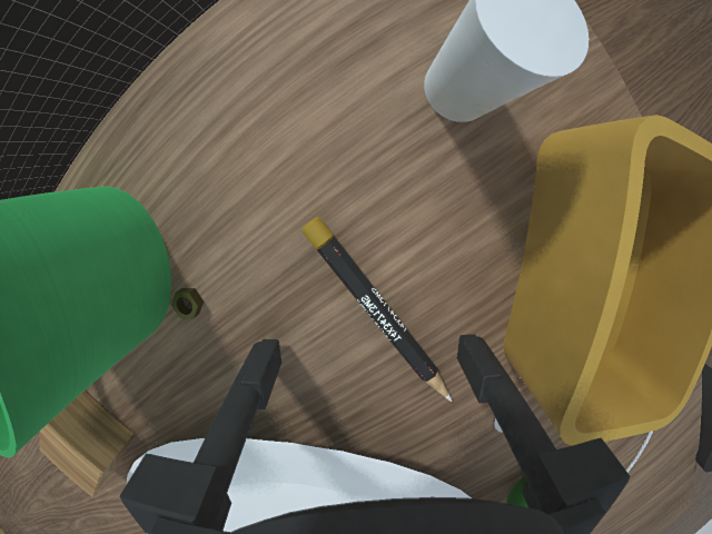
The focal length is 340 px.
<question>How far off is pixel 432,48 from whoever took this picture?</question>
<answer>Somewhere near 0.117 m.</answer>
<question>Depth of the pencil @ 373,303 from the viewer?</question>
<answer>Roughly 0.136 m from the viewpoint.</answer>
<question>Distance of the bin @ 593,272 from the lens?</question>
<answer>The bin @ 593,272 sits about 0.086 m away.</answer>
